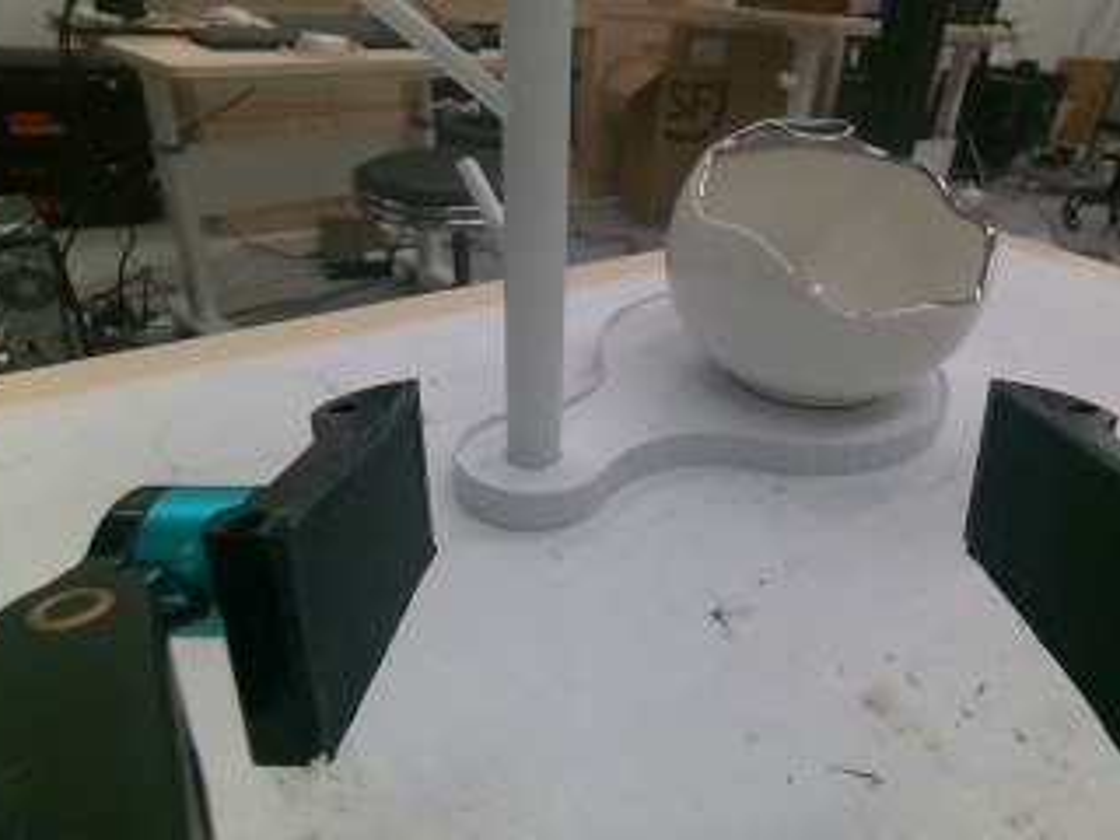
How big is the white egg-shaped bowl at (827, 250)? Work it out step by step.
Actual size ≈ 12.7 cm
Opposite edges: (676, 201), (964, 338)
Size in pixels = sqrt((964 - 676)^2 + (338 - 201)^2) = 319 px
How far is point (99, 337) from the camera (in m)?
1.615
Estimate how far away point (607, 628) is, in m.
0.228
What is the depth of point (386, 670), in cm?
20.8
